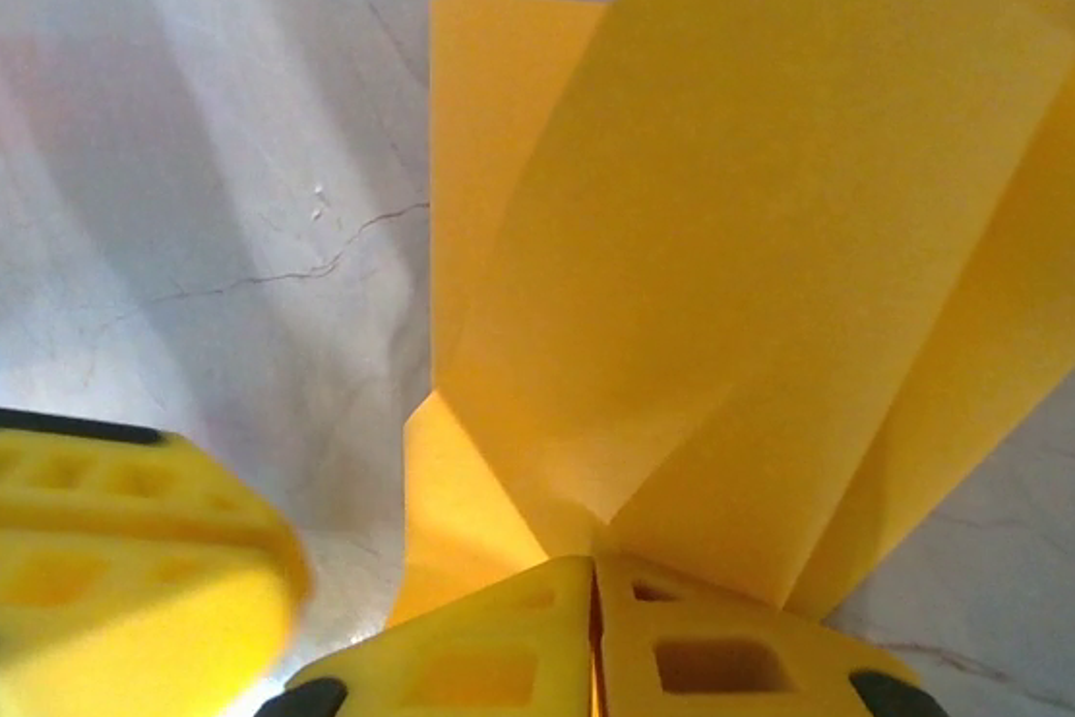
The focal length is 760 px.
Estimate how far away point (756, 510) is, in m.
0.07
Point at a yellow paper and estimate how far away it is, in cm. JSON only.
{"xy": [791, 128], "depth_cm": 6.1}
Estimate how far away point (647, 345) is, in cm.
7.5
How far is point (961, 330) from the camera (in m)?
0.06
